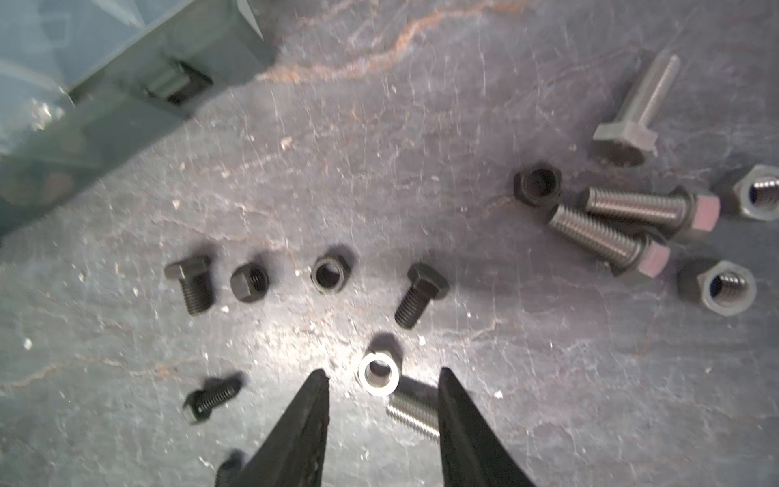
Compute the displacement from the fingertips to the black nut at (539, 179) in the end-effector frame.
Should be 0.087 m to the right, 0.045 m up and 0.082 m forward.
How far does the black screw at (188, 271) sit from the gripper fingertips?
About 0.142 m straight-line.
